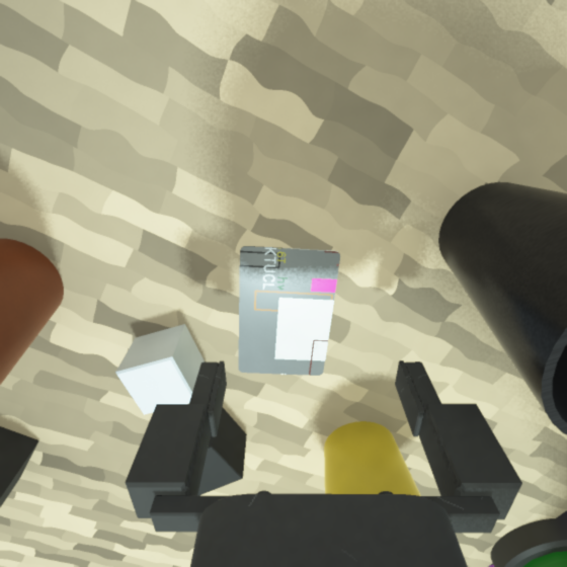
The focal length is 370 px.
the card distance (gripper tips) (cm) = 5.5
the block at (224, 456) vertical alignment error from the gripper's centerline, hand camera (cm) = down 8.5
the cup at (516, 278) vertical displacement from end effector boresight, wrist camera (cm) = up 5.7
gripper centering move for the spot at (286, 449) (cm) = left 1.1; down 12.1
the block at (224, 456) along-axis distance ahead of gripper (cm) = 2.0
required fingertip move to reach the spot at (23, 306) (cm) = left 13.0; up 2.4; forward 1.6
